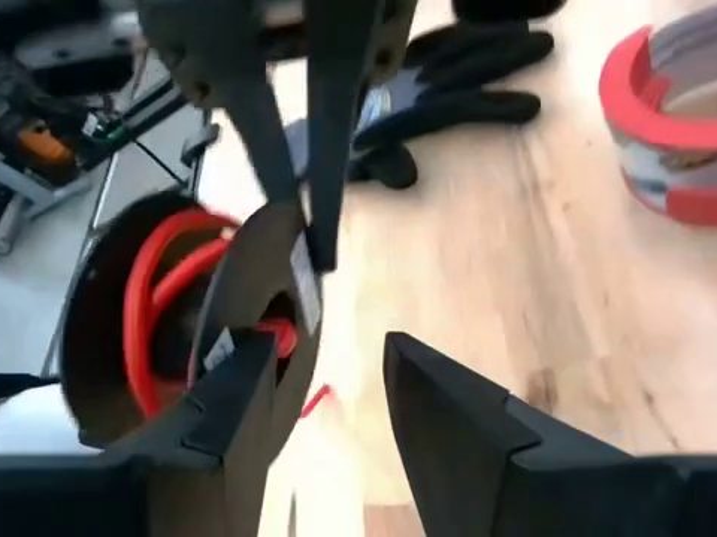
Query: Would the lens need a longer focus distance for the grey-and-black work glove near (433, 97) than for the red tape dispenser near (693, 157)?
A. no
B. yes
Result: B.
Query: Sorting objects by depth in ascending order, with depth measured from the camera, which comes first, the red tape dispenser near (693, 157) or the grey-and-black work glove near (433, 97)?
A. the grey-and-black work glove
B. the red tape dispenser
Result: B.
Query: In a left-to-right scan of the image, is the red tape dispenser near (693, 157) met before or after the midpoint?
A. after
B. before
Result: A.
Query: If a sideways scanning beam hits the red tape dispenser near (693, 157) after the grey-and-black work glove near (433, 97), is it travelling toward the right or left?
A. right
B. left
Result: A.
